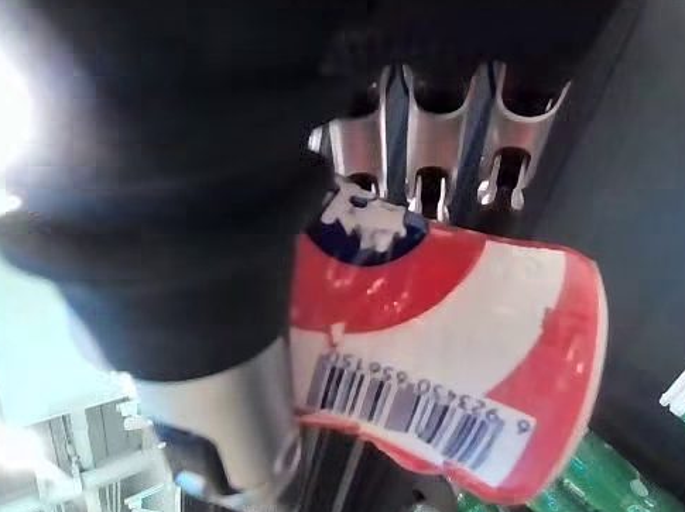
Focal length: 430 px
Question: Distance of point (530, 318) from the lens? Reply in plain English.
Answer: The scene depth at point (530, 318) is 0.089 m.

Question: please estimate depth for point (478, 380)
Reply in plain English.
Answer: The camera is separated from point (478, 380) by 0.086 m.

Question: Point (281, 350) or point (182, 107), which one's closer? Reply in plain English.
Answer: Looking at point (182, 107) and point (281, 350), what sits nearer the lens is point (182, 107).

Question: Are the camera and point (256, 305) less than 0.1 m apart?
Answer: yes

